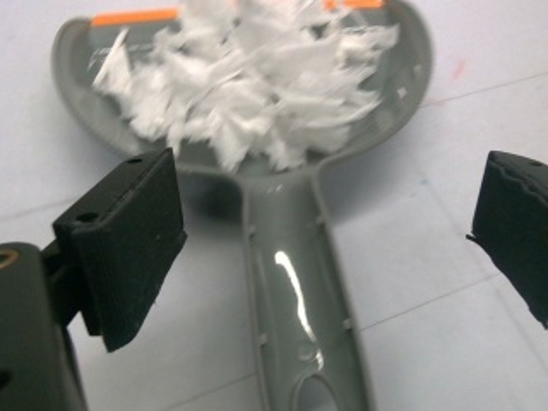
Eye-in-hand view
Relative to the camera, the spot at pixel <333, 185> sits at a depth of 16.8 cm.
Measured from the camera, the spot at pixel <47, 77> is 20.3 cm away.
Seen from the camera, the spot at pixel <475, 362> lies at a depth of 12.9 cm.
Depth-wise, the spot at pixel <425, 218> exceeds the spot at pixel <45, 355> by 11.1 cm.
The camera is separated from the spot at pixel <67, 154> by 17.9 cm.
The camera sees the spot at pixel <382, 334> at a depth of 13.5 cm.
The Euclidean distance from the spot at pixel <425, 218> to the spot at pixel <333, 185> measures 4.3 cm.
